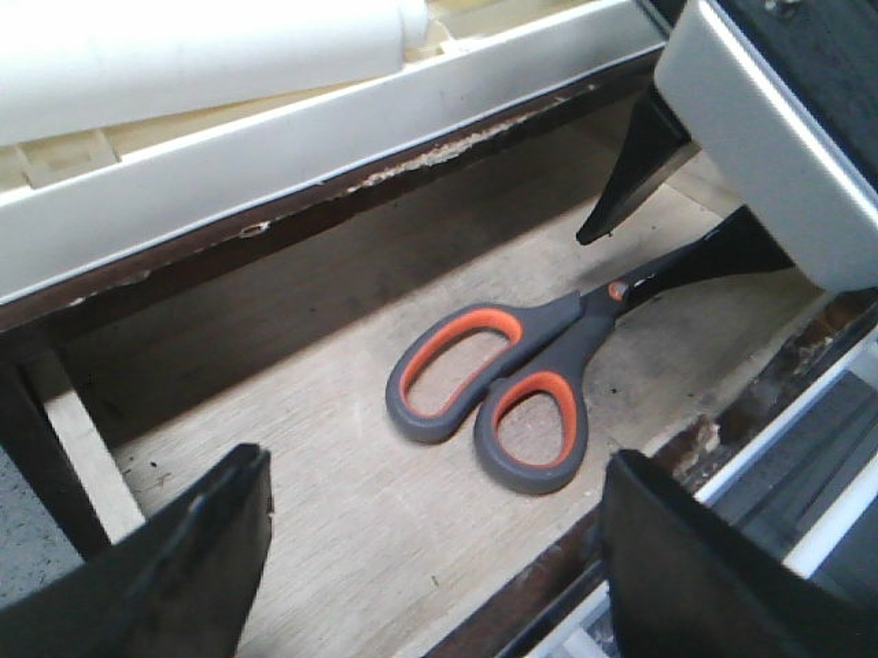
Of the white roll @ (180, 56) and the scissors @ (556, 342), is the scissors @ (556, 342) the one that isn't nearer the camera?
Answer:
yes
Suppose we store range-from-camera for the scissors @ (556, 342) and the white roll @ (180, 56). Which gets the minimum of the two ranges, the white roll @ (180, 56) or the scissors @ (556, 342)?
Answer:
the white roll
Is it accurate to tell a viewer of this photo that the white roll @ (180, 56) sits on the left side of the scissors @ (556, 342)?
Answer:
yes
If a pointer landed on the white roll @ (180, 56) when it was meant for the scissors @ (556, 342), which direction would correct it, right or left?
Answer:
right
